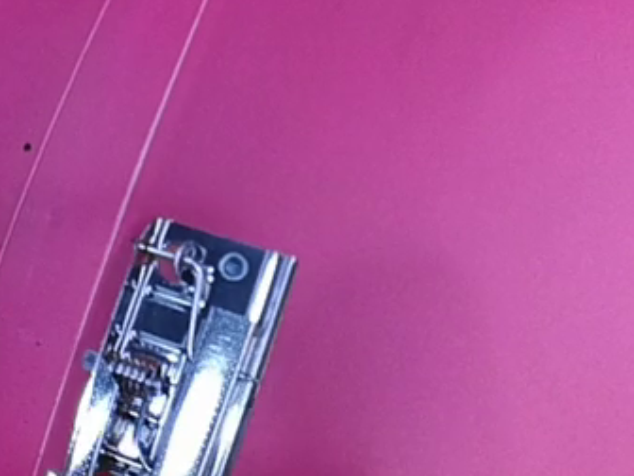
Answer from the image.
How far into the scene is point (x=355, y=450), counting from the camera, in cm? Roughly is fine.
12cm.
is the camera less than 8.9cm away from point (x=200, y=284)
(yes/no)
No.
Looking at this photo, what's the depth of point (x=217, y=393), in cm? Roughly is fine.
12cm.
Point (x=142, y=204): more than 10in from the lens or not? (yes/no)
No.
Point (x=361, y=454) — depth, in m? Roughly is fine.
0.12m.
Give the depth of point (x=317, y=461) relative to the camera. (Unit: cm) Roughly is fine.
12cm.
